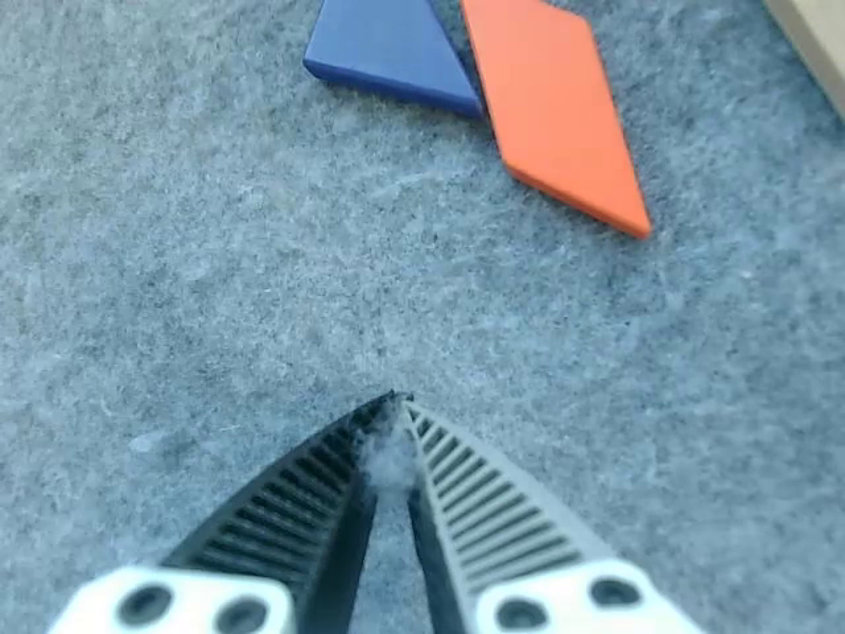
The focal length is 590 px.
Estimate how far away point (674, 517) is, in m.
0.123
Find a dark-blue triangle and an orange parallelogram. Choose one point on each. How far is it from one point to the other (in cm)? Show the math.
Dark-blue triangle: pixel (388, 46), depth ≈ 13.8 cm
Orange parallelogram: pixel (547, 91), depth ≈ 12.8 cm
Offset in the image plane ≈ 3.7 cm
Depth offset = 13.8 - 12.8 = 1.0 cm
Total distance = √(offset in the image plane² + depth offset²) = √(3.7² + 1.0²) = 3.8 cm
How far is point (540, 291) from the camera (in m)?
0.134
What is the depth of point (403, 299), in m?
0.143
